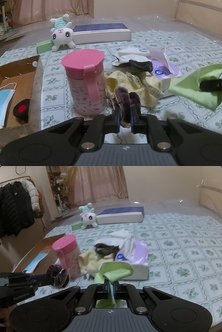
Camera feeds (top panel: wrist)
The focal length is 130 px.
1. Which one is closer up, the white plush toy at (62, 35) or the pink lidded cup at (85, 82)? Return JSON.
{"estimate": "pink lidded cup"}
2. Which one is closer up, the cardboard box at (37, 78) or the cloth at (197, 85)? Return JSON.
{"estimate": "cloth"}
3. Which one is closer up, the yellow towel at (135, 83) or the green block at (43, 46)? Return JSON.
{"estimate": "yellow towel"}
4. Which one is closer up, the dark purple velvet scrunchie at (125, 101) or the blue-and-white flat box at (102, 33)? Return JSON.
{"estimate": "dark purple velvet scrunchie"}
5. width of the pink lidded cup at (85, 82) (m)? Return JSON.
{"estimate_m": 0.081}
